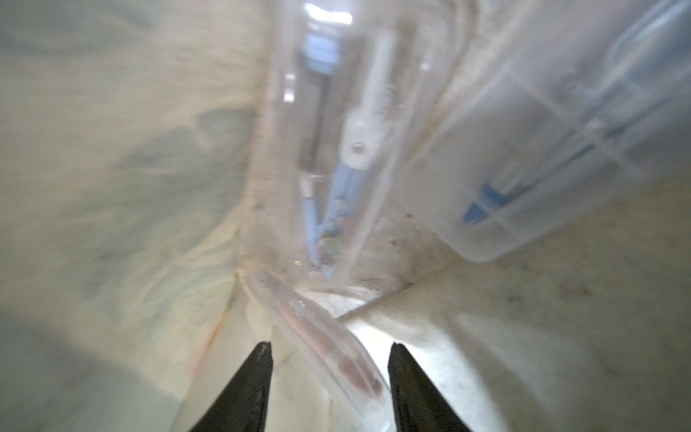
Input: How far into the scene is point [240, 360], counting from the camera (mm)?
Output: 194 millimetres
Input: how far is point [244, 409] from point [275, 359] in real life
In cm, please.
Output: 12.5 centimetres
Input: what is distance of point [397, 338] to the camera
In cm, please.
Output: 13.7 centimetres
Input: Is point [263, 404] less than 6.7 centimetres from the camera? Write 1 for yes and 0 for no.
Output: 0
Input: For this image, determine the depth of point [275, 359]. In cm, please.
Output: 18.2 centimetres
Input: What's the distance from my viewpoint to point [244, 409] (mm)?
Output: 68 millimetres
